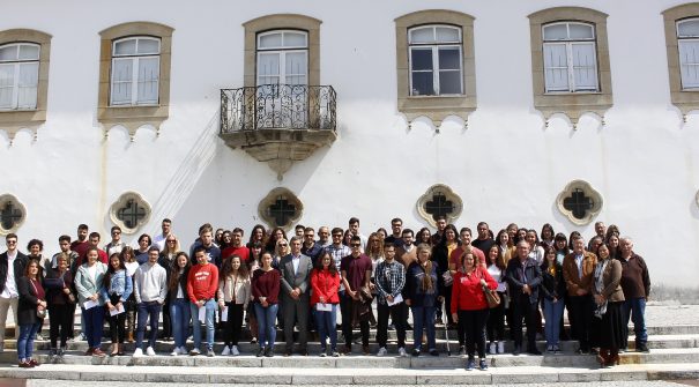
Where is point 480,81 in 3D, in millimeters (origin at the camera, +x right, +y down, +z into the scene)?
(2480, -2129, 12195)

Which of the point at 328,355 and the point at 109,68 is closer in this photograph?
the point at 328,355

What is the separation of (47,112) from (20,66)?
1.30 m

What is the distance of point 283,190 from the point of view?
12.1 meters

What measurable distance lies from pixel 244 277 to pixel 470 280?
2.92 m

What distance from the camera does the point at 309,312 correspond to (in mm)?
8477

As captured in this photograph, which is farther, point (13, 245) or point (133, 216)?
point (133, 216)

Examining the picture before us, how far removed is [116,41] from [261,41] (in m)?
2.99

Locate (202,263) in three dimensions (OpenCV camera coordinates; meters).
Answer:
(-1.90, 0.91, 8.31)

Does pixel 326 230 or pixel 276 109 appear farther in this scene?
pixel 276 109

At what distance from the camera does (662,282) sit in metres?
11.7

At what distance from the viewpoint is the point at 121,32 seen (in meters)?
12.9

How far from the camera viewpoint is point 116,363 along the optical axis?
826 centimetres

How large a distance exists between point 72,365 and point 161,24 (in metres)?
7.16

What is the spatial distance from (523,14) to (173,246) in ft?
26.2

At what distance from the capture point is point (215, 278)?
8250 mm

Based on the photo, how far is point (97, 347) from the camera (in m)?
8.43

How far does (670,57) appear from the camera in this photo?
12141 millimetres

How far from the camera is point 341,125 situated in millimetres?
12188

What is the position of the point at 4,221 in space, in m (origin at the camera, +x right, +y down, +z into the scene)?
(-6.77, 0.54, 12.58)

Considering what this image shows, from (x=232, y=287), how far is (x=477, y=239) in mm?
3351
